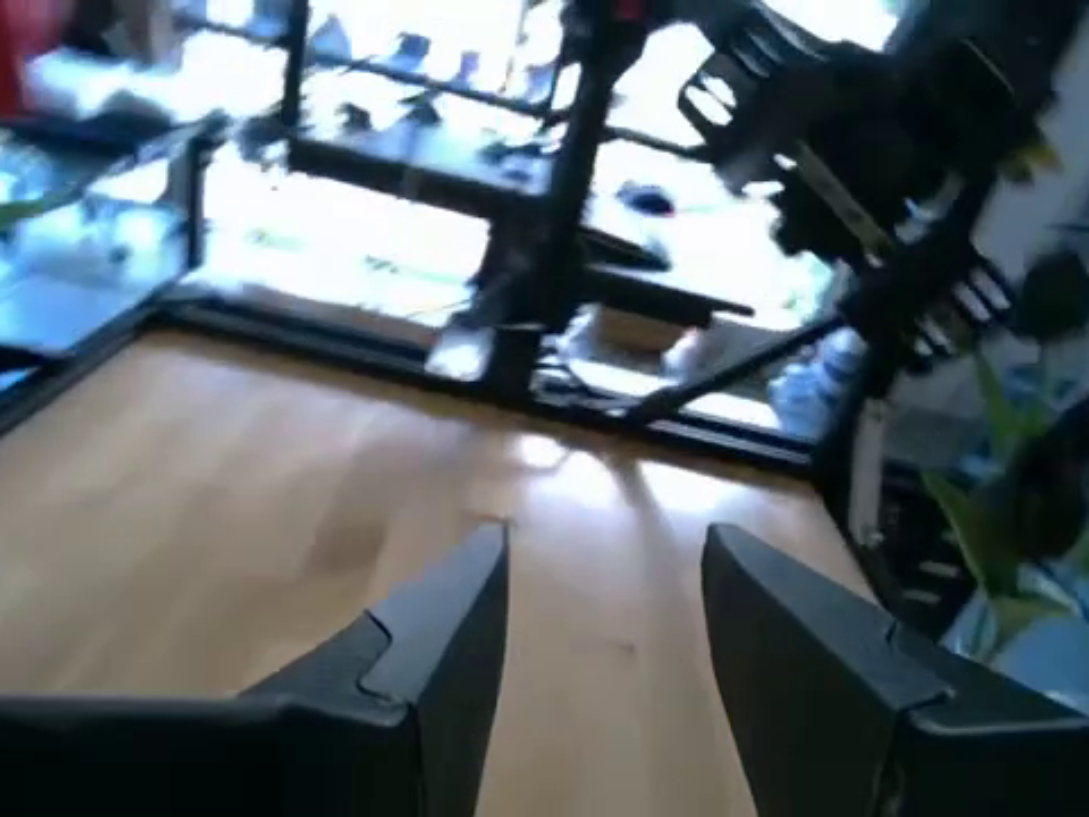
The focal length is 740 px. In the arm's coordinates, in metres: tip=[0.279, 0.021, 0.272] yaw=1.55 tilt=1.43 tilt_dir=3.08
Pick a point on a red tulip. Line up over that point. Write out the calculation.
Red tulip: pixel (1, 32)
Where the gripper would land: below the image
Gap right in the image ≈ -0.206 m
Gap up in the image ≈ 0.194 m
Image right, in the arm's axes = (cos(yaw), sin(yaw)) = (cos(1.55), sin(1.55)) = (0.021, 1.000)
Image up, in the arm's axes = (-sin(yaw), cos(yaw)) = (-1.000, 0.021)
Move = gap right * image right + gap up * image up = -0.206 * (0.021, 1.000) + 0.194 * (-1.000, 0.021) = (-0.198, -0.202) m
Target = tip + move = (0.279, 0.021) + (-0.198, -0.202) = (0.081, -0.181) m
Distance to move = sqrt((-0.198)^2 + (-0.202)^2) = 0.283 m
Lined up already (within 0.02 m)? 0.283 >= 0.02, so no
